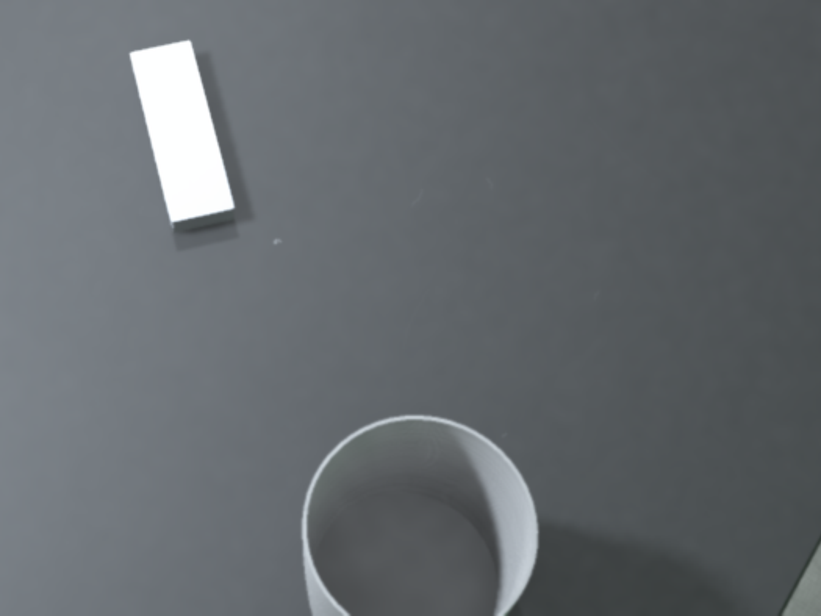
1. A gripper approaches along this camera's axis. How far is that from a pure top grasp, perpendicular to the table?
25°
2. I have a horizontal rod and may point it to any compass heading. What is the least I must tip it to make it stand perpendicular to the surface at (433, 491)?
4°
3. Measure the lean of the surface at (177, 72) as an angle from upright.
90°
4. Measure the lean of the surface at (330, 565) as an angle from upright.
90°
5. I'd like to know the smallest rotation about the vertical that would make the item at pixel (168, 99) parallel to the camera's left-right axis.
74°
